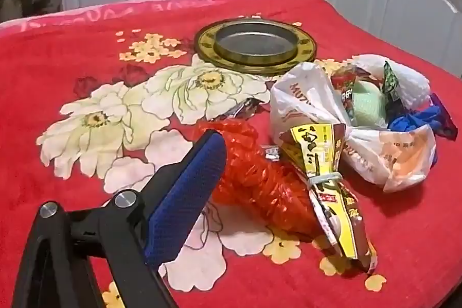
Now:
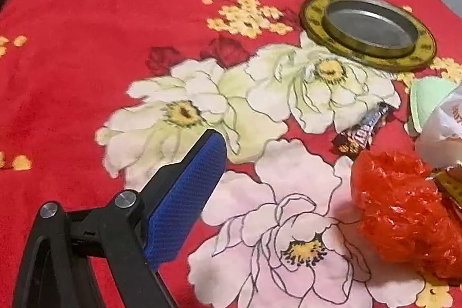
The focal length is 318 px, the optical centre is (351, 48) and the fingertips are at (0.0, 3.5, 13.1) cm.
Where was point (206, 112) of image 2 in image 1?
[111, 116]
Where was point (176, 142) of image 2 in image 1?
[88, 137]
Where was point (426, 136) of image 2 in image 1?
[272, 114]
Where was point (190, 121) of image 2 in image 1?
[99, 123]
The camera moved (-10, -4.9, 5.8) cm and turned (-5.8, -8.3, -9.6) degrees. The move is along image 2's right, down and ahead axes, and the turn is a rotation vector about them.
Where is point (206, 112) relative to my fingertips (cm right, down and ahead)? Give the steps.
In image 1: (111, 116)
Lens distortion: significant, but it mostly cancels in the depth
Without the rotation = (111, 116) rotated by (5.8, 8.3, 9.6) degrees = (174, 45)
Shift in y = 45 − 112 = -67 px
Pixels from centre = 45 − 48 = -3 px
Depth = (focal length × move down − pixels from centre × move ahead) / shift = (318 × (-4.9) − (-3) × 5.8) / (-67) = (-1558.2 − (-17.4)) / (-67) = -1540.8 / (-67) = 23.0 cm
Right of the camera ≈ -11.5 cm
Down from the camera ≈ 5.1 cm
From the fingertips = (right, down, depth) − fingertips = (-11.5, 5.1, 23.0) − (0.0, 3.5, 13.1) = (-11.5, 1.6, 9.9) cm
Between the fingers? no
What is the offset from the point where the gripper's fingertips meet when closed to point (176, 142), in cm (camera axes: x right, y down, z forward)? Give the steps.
In image 1: (88, 137)
Lens distortion: significant, but it mostly cancels in the depth
Without the rotation = (88, 137) rotated by (5.8, 8.3, 9.6) degrees = (154, 60)
Shift in y = 60 − 142 = -82 px
Pixels from centre = 60 − 48 = 12 px
Depth = (focal length × move down − pixels from centre × move ahead) / shift = (318 × (-4.9) − 12 × 5.8) / (-82) = (-1558.2 − 69.6) / (-82) = -1627.8 / (-82) = 19.9 cm
Right of the camera ≈ -12.8 cm
Down from the camera ≈ 6.9 cm
From the fingertips = (right, down, depth) − fingertips = (-12.8, 6.9, 19.9) − (0.0, 3.5, 13.1) = (-12.8, 3.4, 6.8) cm
Between the fingers? no
